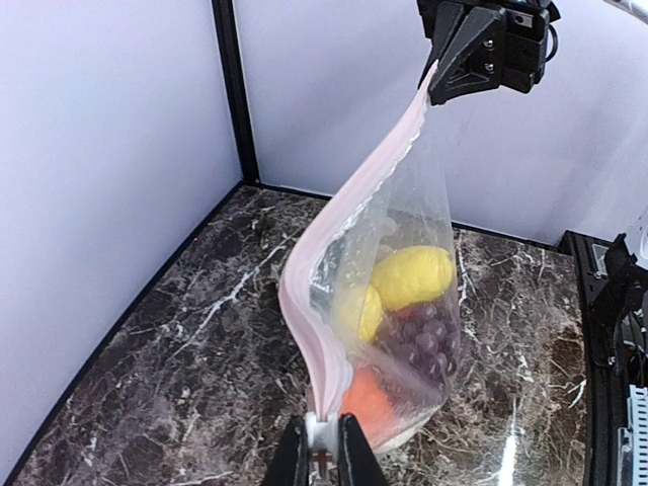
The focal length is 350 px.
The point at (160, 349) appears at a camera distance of 46.3 cm.
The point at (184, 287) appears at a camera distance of 55.0 cm.
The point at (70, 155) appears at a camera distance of 38.3 cm.
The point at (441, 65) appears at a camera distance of 19.3 cm.
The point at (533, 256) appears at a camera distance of 54.9 cm.
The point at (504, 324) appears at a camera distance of 45.7 cm.
